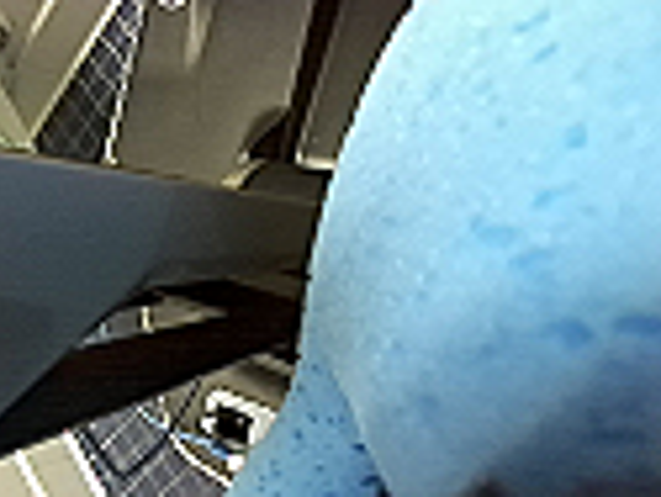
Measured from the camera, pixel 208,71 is 498 millimetres away.
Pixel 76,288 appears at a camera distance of 117 millimetres.
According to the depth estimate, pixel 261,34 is 475 millimetres from the camera.
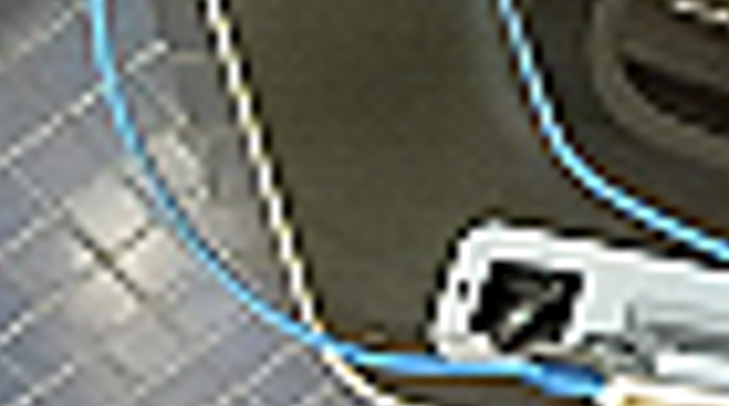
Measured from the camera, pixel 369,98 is 314 millimetres away.
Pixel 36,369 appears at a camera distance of 721 millimetres.
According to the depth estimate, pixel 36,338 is 710 millimetres from the camera.
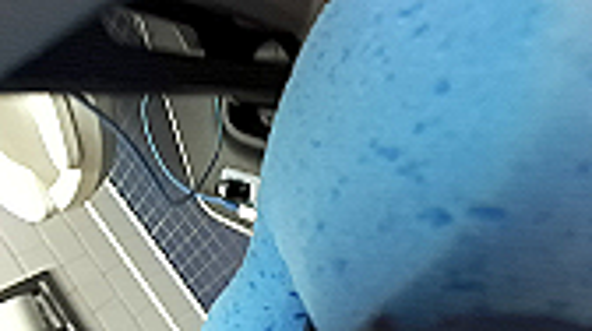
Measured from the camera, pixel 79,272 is 962 millimetres away.
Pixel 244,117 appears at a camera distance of 441 millimetres.
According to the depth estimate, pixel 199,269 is 1037 millimetres from the camera.
